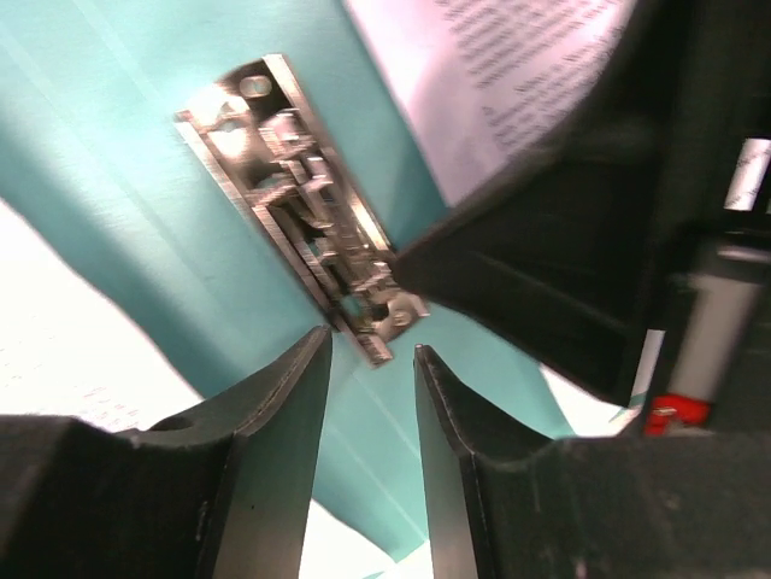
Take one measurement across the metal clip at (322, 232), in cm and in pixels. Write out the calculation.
Physical size ≈ 9.8 cm
Opposite edges: (220, 78), (393, 338)
Size in pixels = √((393 − 220)² + (338 − 78)²) = 312 px
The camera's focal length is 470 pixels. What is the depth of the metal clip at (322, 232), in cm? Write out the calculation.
Distance from the camera = focal length × physical size ÷ size in pixels = 470 × 9.8 ÷ 312 = 14.8 cm
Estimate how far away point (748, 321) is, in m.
0.075
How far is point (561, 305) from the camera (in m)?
0.120
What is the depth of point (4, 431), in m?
0.034
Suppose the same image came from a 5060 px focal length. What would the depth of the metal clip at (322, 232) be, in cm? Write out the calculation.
Distance from the camera = focal length × physical size ÷ size in pixels = 5060 × 9.8 ÷ 312 = 158.9 cm
